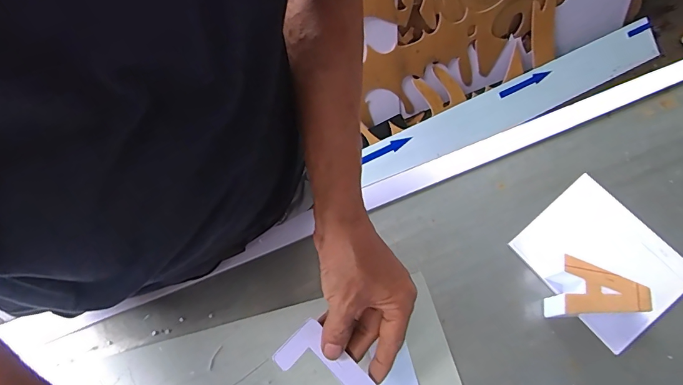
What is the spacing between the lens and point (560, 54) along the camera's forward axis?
4.675ft

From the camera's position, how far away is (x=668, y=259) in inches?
17.59

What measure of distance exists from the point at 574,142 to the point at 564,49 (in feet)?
3.701

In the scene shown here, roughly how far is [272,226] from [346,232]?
0.160 m

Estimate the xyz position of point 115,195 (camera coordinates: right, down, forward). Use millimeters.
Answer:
(-134, 2, 240)

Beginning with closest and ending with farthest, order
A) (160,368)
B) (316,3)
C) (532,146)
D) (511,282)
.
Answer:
(316,3) → (160,368) → (511,282) → (532,146)

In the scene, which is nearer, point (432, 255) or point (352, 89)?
point (352, 89)

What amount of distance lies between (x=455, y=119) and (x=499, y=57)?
0.265 metres

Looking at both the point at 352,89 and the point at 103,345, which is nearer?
the point at 352,89

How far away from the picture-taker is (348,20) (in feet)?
1.059

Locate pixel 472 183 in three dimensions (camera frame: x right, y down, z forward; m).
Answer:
(0.155, -0.011, 0.478)

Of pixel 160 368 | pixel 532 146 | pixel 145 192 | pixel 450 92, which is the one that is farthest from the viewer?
pixel 450 92

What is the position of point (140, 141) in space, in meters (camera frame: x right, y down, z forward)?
(-0.114, -0.029, 0.230)

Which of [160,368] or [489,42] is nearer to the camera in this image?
[160,368]

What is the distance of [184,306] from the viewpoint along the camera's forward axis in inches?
16.76

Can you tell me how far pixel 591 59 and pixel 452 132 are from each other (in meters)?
0.596

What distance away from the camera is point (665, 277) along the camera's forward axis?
438mm

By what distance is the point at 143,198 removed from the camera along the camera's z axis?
9.72 inches

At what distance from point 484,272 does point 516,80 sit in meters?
1.164

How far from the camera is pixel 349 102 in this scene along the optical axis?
1.057 ft

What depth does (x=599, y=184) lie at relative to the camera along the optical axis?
1.567 feet

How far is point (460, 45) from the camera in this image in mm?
1291

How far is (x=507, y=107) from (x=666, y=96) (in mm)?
897
